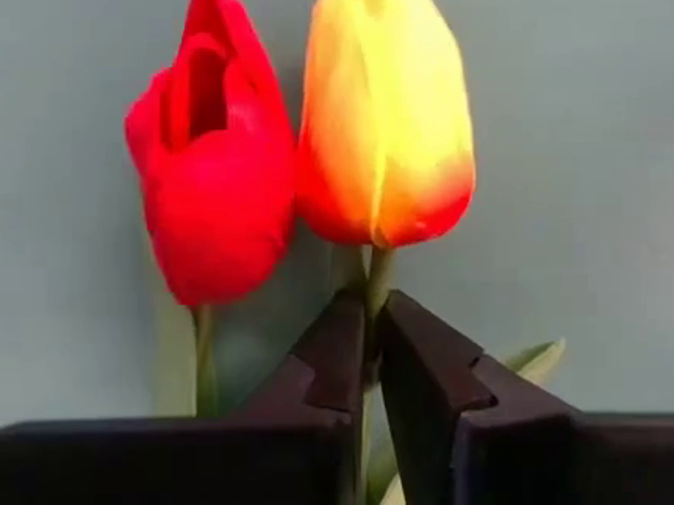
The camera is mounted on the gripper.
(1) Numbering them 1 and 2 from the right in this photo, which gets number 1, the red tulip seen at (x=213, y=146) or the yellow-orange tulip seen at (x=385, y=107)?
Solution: the yellow-orange tulip
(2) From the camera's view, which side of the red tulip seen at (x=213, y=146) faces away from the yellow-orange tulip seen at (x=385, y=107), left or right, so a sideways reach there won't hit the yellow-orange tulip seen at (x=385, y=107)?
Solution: left
